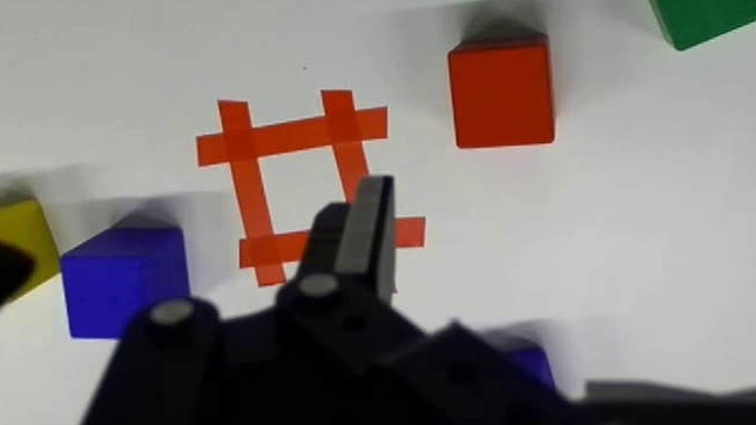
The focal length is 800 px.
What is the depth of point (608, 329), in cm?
46.1
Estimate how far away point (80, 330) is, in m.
0.457
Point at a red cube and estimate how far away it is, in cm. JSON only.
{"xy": [504, 94], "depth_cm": 39.4}
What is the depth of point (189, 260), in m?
0.494
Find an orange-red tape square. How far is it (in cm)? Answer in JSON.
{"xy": [289, 137], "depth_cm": 47.0}
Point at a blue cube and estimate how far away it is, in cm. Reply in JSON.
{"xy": [125, 282], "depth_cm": 44.7}
